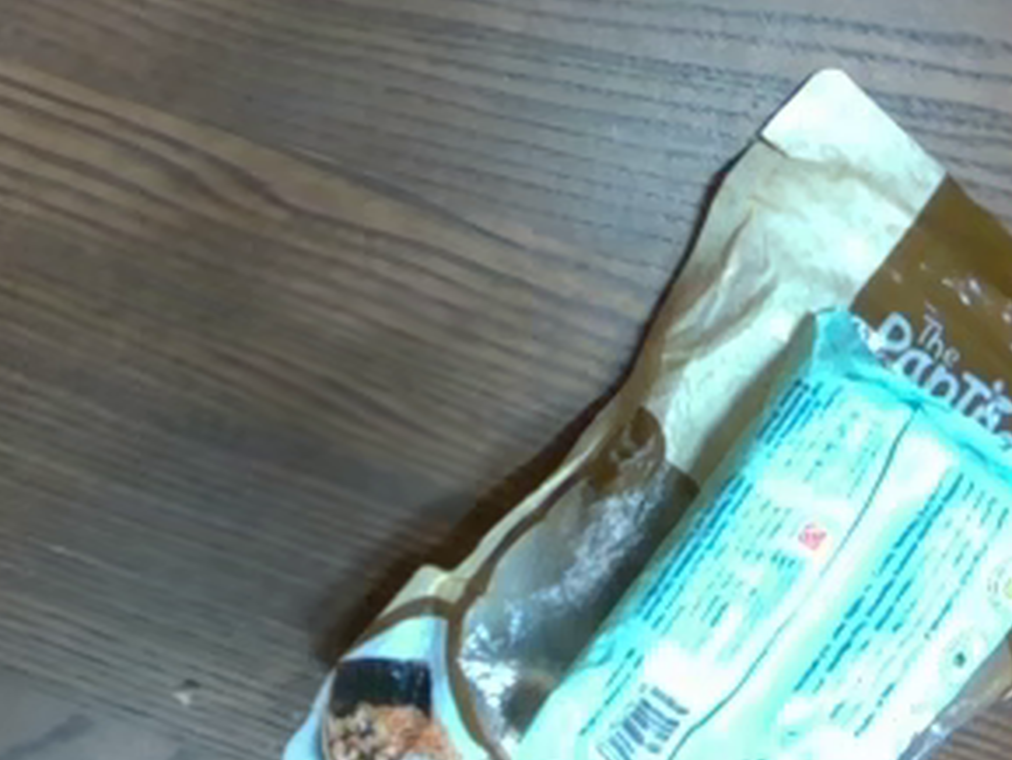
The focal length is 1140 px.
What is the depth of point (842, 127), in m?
0.296
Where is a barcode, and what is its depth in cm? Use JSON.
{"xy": [642, 733], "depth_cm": 25.5}
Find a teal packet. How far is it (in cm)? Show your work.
Position in the image: (814, 614)
Opposite edges: (660, 553), (929, 736)
Size in pixels = √((929 − 660)² + (736 − 553)²) = 325 px
Physical size ≈ 7.0 cm
Distance from the camera = focal length × physical size ÷ size in pixels = 1140 × 7.0 ÷ 325 = 24.6 cm
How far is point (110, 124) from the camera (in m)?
0.296
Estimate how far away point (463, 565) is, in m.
0.291
